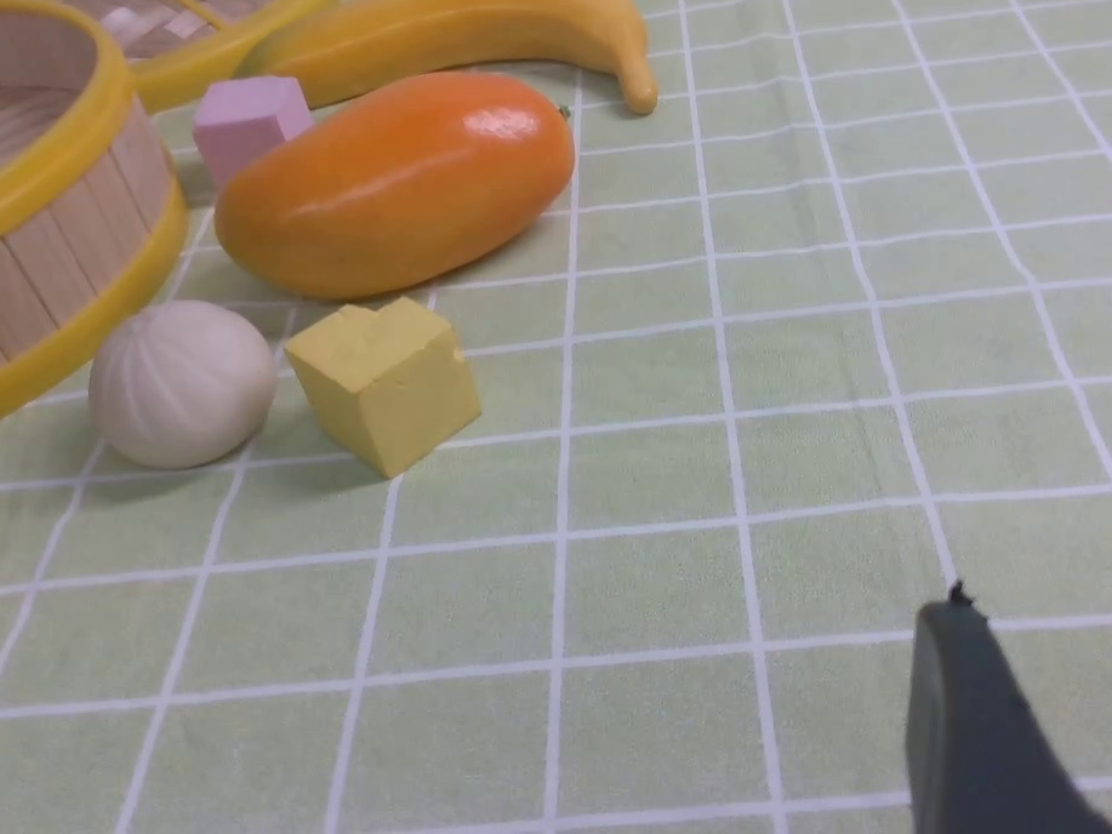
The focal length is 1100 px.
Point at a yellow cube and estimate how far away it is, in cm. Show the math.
Location: (378, 363)
Endpoints: (345, 307), (430, 451)
Apparent span = sqrt((430 - 345)**2 + (451 - 307)**2) = 167 px
Physical span ~ 4.7 cm
Distance from the camera = focal length * physical span / apparent span = 1100 * 4.7 / 167 = 31.0 cm
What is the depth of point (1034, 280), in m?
0.34
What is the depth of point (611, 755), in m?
0.24
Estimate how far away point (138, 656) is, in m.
0.28
